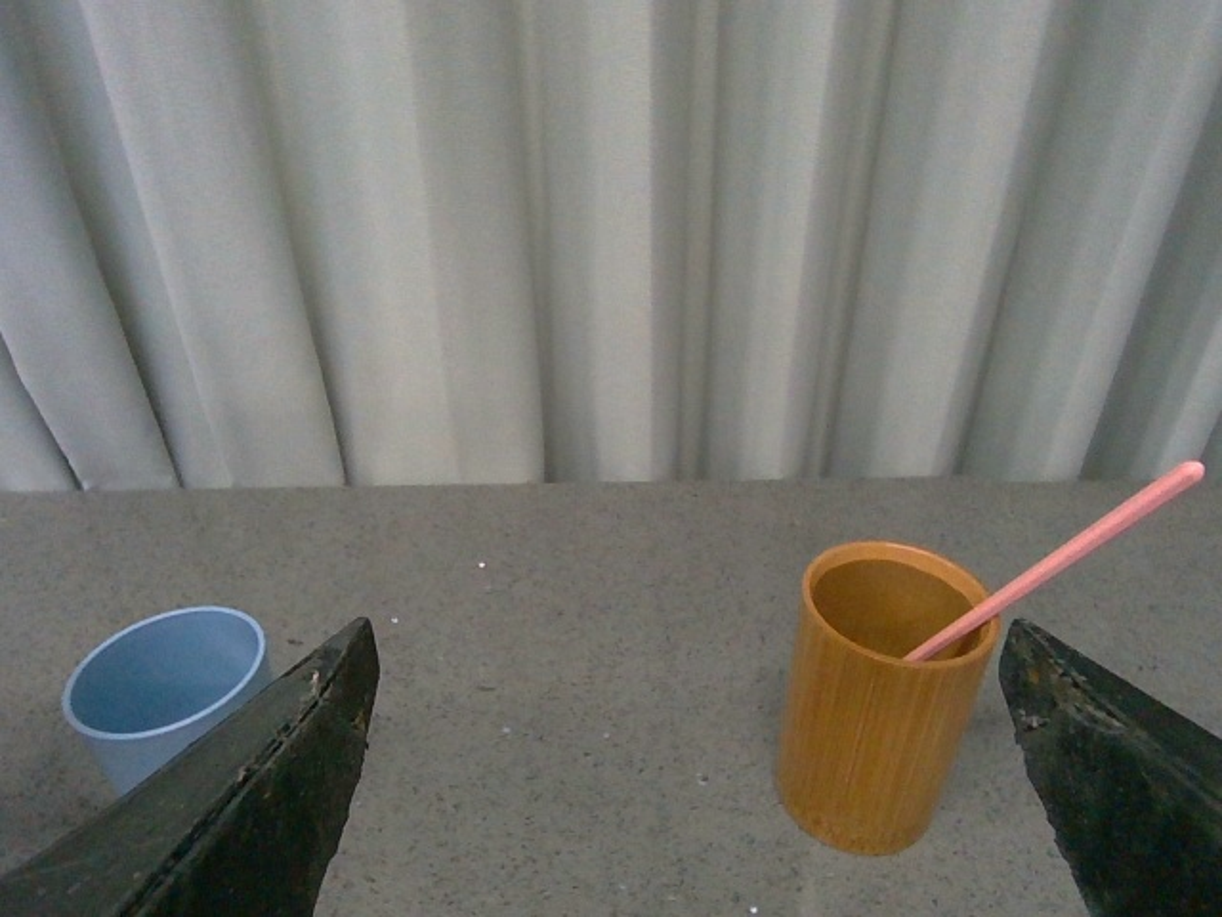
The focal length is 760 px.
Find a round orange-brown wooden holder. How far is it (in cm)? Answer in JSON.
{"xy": [879, 736], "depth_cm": 32.5}
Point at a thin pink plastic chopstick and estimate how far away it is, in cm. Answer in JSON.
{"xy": [1060, 558], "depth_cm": 30.0}
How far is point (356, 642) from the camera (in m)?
0.092
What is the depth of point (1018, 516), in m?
0.613
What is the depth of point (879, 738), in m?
0.326
